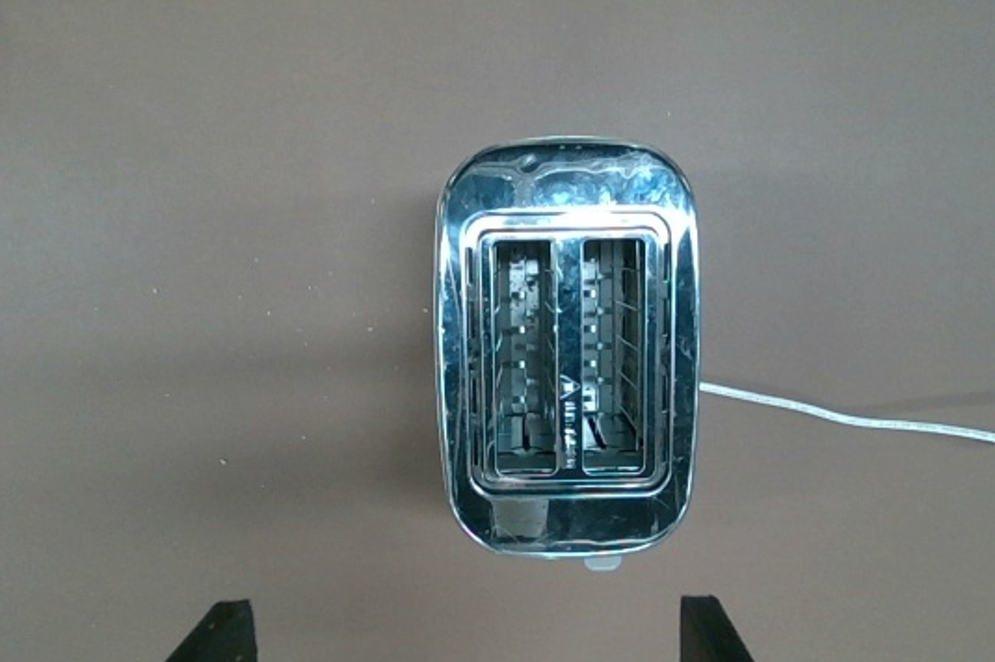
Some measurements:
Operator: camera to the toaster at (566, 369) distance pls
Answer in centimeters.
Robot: Around 42.4 cm.
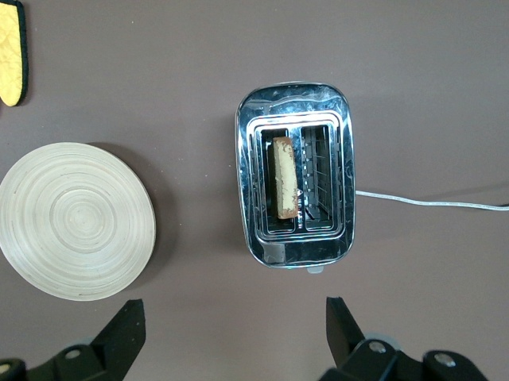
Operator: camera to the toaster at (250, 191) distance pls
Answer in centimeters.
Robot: Around 41.2 cm.
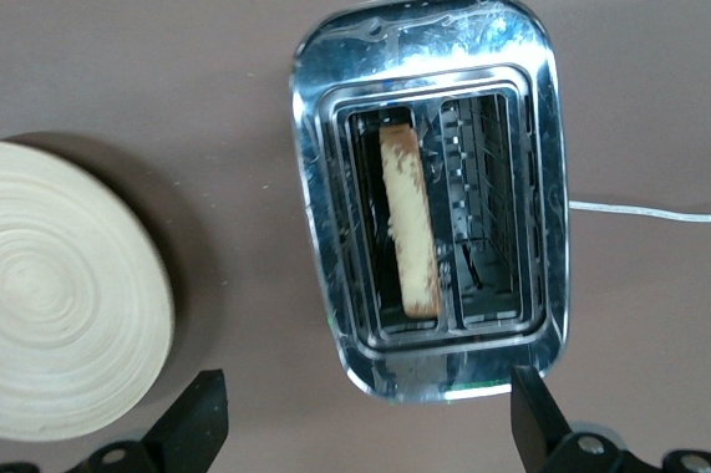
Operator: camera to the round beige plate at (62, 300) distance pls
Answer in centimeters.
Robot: Around 47.3 cm.
